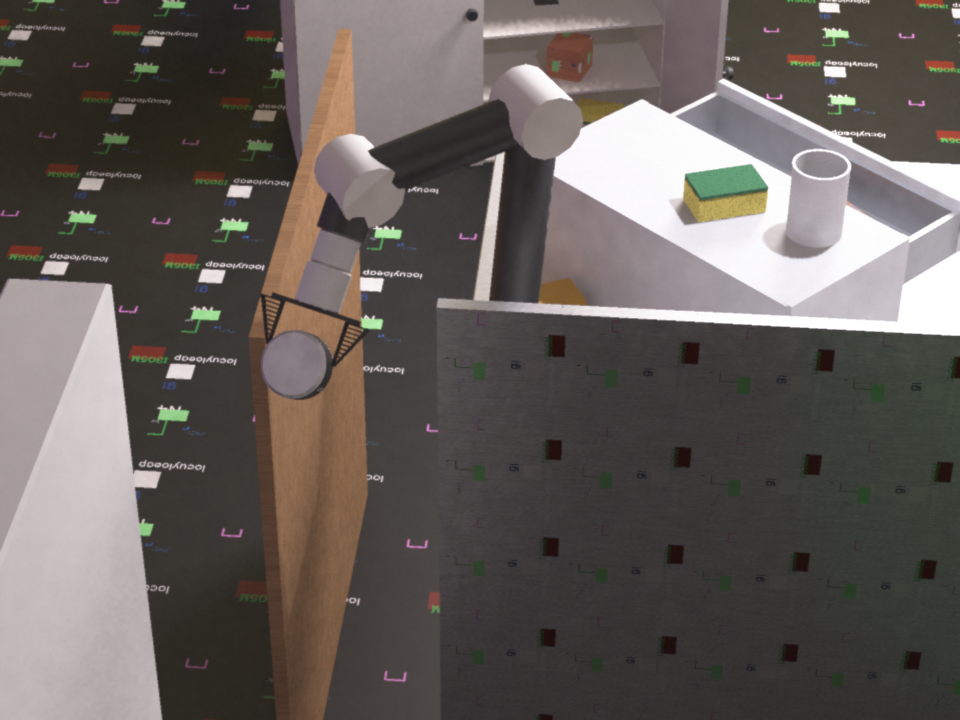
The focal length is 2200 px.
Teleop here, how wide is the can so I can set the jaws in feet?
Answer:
0.3 ft
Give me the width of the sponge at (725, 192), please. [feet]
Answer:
0.2 ft
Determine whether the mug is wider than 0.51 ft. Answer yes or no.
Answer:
no
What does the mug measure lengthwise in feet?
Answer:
0.4 ft
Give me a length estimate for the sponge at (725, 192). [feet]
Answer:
0.4 ft
